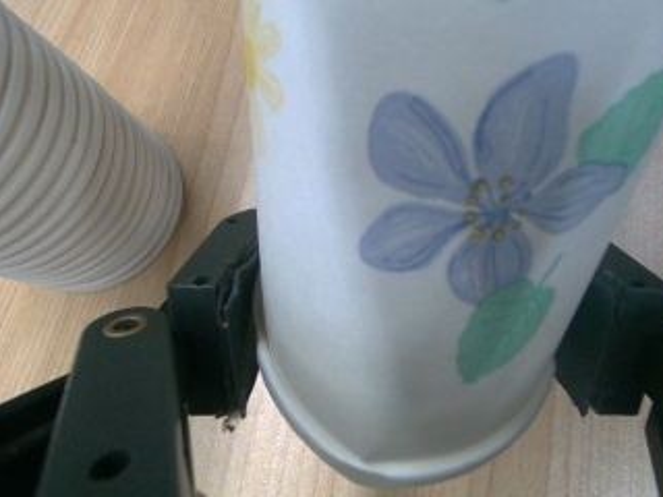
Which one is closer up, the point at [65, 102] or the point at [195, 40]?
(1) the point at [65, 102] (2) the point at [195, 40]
(1)

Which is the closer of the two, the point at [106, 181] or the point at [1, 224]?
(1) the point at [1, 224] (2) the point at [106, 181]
(1)

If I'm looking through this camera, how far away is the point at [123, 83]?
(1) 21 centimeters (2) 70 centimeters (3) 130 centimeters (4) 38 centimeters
(1)

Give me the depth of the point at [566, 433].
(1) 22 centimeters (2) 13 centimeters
(2)

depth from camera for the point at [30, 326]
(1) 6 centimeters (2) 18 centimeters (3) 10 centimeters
(2)

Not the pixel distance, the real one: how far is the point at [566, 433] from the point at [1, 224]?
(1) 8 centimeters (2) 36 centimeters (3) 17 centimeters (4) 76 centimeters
(3)

